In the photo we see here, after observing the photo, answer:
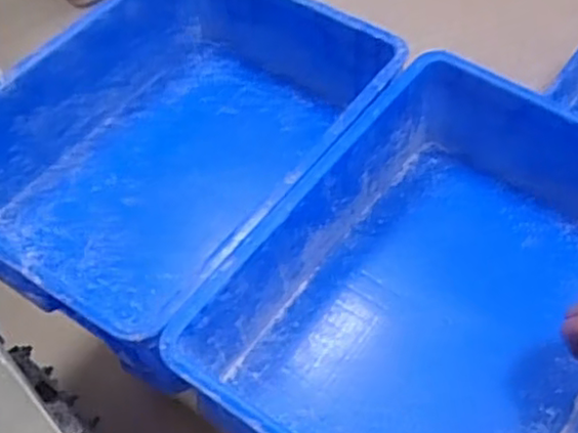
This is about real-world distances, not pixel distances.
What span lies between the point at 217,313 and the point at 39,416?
0.519 ft

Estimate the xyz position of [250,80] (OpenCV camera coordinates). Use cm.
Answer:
(-4.7, -17.2, 89.8)

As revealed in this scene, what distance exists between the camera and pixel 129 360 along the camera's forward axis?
0.668 meters

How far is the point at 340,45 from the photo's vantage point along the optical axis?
798 millimetres

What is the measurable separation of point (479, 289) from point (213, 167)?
1.120 ft

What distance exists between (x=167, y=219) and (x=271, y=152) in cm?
14.7

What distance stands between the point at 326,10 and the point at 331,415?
0.431 metres

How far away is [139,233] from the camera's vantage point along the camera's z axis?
0.785 meters

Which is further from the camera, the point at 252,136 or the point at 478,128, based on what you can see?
the point at 252,136

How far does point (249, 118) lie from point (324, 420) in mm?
393

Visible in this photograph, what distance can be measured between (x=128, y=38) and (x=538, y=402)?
608 mm

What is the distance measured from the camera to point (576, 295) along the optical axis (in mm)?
690

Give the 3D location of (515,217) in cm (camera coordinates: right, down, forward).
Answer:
(25.1, 0.1, 74.9)

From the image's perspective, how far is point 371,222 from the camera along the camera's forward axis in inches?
29.99

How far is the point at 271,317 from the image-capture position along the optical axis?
0.704m

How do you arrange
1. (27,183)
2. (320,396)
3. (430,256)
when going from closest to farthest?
(320,396) < (430,256) < (27,183)

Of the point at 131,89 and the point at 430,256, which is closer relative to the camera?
the point at 430,256

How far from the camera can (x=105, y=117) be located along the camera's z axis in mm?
873

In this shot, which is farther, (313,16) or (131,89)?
(131,89)

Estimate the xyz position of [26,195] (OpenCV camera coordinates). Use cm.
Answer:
(-29.2, -2.4, 82.4)

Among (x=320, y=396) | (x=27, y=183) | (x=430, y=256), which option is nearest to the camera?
(x=320, y=396)

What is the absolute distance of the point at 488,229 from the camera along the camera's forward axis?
745 millimetres

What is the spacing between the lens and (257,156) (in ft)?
2.765
